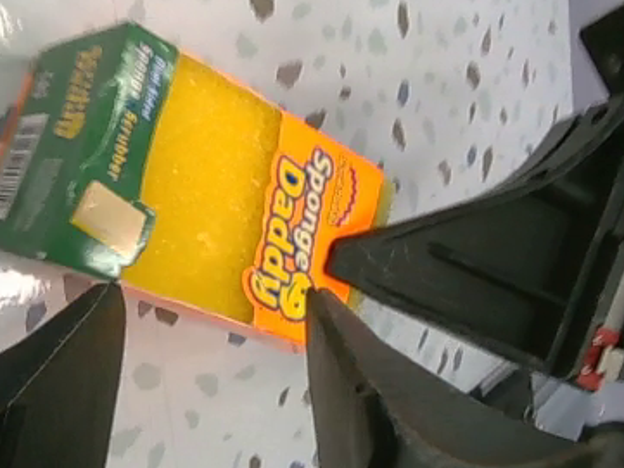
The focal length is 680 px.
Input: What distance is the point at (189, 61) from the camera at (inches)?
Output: 7.7 inches.
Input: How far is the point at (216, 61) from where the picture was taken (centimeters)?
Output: 29.6 centimeters.
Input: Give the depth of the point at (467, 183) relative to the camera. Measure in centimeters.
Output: 49.1 centimeters.
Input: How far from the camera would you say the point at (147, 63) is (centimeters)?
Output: 18.4 centimeters.
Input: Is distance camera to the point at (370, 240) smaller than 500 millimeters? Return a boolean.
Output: True
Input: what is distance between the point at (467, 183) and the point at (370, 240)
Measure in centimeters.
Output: 27.3 centimeters.
